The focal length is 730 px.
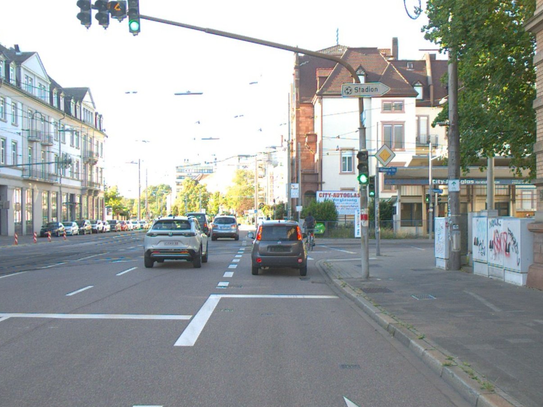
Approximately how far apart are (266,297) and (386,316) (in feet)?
14.3

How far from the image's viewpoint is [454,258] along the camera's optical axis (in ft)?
64.6

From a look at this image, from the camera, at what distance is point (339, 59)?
1857 cm

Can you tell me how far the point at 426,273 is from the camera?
744 inches

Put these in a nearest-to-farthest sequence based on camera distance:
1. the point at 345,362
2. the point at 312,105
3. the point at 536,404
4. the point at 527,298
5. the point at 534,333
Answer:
the point at 536,404, the point at 345,362, the point at 534,333, the point at 527,298, the point at 312,105

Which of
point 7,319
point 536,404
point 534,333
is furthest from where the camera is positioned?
point 7,319

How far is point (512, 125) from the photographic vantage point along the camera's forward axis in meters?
19.0

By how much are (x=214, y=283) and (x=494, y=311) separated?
8.47m

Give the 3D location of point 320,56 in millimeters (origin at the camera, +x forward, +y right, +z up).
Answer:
(18464, 1251, 3540)

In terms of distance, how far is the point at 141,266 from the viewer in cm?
2345

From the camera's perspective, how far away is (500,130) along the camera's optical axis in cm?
1991

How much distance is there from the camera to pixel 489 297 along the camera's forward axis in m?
13.3

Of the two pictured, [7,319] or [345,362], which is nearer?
[345,362]

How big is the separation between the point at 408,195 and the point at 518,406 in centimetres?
5966

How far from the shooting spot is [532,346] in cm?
822

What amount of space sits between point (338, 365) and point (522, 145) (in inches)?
492

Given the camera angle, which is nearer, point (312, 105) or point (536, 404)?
point (536, 404)

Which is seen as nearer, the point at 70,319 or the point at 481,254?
the point at 70,319

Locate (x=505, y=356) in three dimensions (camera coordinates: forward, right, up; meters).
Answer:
(7.71, 2.51, -1.57)

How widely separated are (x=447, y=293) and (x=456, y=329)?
4644mm

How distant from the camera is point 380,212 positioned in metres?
66.1

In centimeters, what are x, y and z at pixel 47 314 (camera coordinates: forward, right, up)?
(1207, -370, -175)

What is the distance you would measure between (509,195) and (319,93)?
2087 cm
